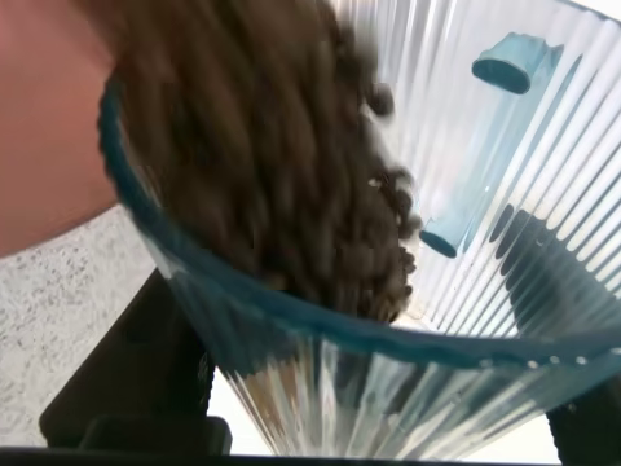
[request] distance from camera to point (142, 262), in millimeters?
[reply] 285 mm
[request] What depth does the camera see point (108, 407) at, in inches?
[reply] 2.7 in
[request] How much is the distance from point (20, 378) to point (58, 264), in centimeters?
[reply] 6.9 cm
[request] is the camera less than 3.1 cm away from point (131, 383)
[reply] no
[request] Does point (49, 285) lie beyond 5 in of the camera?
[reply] yes
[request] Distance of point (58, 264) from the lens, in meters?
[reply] 0.208 m
